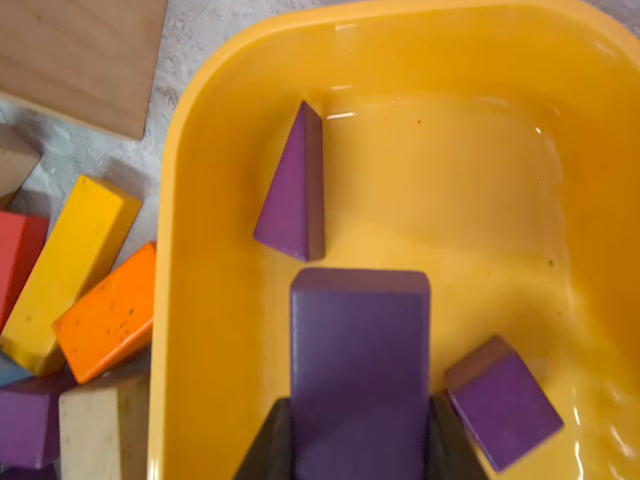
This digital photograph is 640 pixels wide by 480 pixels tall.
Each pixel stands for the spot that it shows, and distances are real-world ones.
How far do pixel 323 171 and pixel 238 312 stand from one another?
69mm

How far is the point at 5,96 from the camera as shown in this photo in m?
0.154

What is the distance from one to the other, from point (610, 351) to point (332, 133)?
0.461 feet

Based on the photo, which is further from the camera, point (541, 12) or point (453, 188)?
point (453, 188)

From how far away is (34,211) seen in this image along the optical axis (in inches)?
9.37

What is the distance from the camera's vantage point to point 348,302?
84 millimetres

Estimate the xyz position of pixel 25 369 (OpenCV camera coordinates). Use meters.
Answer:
(-0.142, 0.057, 0.219)

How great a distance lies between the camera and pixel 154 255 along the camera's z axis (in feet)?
0.612

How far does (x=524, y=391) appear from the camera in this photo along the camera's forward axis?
145 mm

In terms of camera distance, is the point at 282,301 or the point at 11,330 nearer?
the point at 282,301

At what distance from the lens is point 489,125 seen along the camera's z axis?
0.173 meters

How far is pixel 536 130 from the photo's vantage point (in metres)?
0.167

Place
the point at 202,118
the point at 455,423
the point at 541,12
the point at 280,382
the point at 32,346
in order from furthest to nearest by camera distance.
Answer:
the point at 32,346 > the point at 280,382 > the point at 202,118 > the point at 541,12 > the point at 455,423

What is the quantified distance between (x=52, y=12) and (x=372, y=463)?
187 millimetres

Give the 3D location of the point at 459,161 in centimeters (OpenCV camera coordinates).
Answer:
(6.4, -3.4, 17.8)

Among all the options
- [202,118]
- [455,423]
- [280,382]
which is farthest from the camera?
[280,382]

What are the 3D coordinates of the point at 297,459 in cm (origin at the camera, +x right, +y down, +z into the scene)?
(-0.4, 4.1, 8.9)

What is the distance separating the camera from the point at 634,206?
4.87 inches

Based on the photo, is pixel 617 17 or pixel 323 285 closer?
pixel 323 285

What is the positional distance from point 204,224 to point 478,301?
0.388ft

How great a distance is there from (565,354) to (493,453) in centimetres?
5.3

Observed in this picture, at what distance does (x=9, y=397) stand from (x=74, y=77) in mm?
136

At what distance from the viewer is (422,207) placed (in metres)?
0.182
